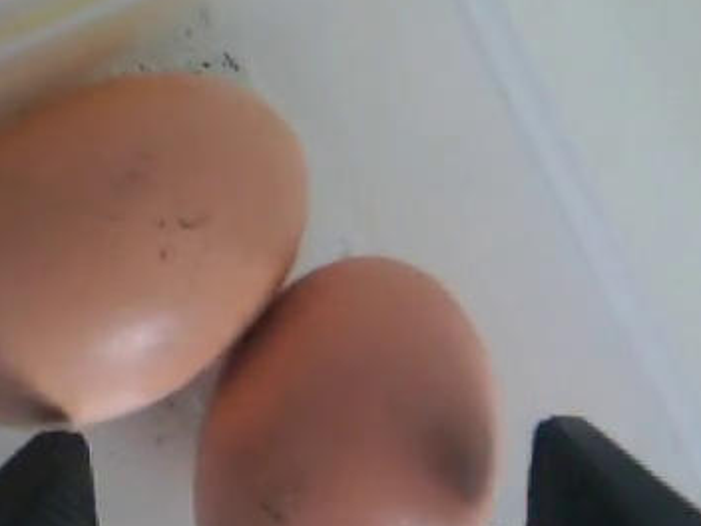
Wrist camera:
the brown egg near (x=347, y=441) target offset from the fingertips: right by 0.005 m, up by 0.006 m, forward by 0.004 m
